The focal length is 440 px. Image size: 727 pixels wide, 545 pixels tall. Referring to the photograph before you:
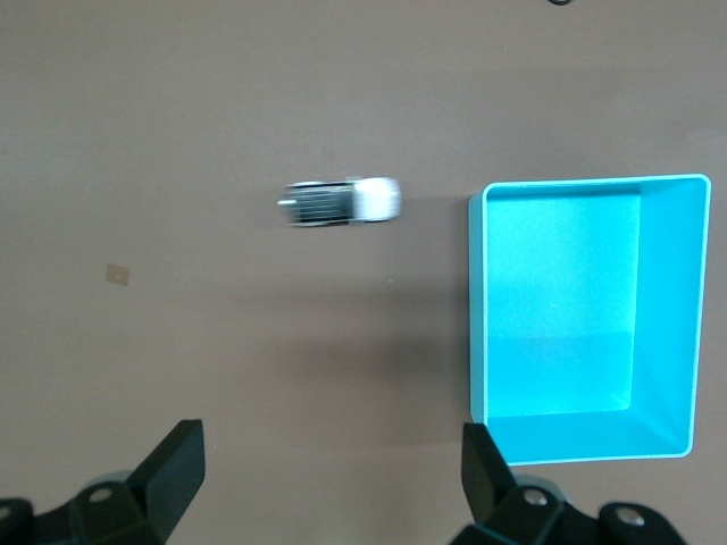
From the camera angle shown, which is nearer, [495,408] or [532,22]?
[532,22]

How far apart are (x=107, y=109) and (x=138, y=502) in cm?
56.0

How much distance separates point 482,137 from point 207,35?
13.99 inches

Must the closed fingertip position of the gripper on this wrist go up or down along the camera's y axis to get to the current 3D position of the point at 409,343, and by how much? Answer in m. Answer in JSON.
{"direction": "down", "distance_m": 0.032}

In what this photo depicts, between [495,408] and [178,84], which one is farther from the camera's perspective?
[495,408]

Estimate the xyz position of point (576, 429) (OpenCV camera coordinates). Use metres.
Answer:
(0.268, 0.198, 0.556)

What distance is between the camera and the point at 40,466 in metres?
0.600

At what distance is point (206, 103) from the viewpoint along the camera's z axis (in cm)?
53.5

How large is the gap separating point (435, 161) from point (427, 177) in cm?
2.2

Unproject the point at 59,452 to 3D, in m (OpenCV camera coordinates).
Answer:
(-0.421, 0.245, 0.598)

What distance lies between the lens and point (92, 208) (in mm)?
551

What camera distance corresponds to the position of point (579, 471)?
23.98 inches

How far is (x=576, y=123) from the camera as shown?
0.542 m

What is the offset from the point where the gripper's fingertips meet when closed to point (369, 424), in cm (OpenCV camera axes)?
(1.5, 14.4, 43.2)

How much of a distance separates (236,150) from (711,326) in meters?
0.661

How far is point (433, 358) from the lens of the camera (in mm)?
584

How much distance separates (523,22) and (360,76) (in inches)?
8.11

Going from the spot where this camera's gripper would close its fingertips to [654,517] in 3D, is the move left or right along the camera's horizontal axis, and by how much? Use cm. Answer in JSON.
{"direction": "right", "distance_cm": 7.4}

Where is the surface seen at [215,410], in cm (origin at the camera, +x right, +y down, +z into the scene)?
(-20.4, 18.4, 59.1)

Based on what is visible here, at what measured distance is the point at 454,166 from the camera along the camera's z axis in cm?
54.9

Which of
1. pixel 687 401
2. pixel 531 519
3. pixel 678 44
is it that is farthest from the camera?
pixel 678 44

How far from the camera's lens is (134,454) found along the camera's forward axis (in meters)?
0.599

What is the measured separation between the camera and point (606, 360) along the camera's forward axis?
1.914ft

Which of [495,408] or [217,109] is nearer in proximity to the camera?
[217,109]

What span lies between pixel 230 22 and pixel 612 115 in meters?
0.481

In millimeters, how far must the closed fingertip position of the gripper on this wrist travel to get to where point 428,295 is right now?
419

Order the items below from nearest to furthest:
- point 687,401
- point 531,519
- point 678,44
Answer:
point 531,519 < point 687,401 < point 678,44
